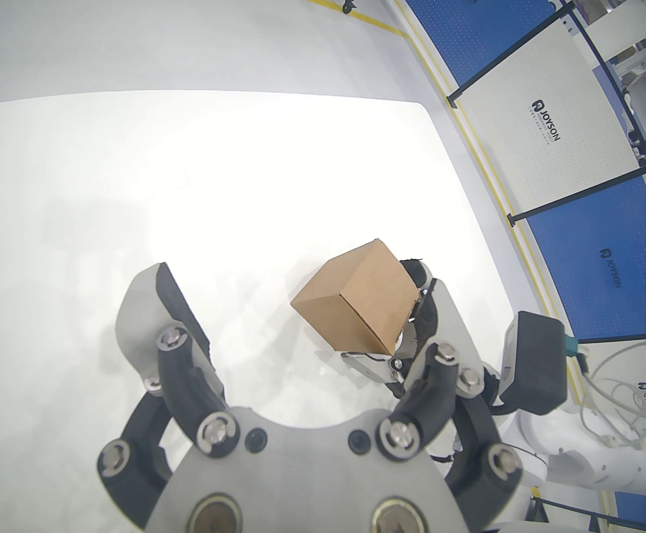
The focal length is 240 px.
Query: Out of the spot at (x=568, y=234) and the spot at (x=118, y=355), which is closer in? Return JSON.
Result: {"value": "spot at (x=118, y=355)"}
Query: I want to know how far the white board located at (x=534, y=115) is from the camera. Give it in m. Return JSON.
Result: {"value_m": 1.991}
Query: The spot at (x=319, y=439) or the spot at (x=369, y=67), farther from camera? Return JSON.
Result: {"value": "spot at (x=369, y=67)"}
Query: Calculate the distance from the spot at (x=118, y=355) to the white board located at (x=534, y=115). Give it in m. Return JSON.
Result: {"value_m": 3.184}
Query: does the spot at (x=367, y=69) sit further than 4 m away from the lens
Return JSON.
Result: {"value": false}
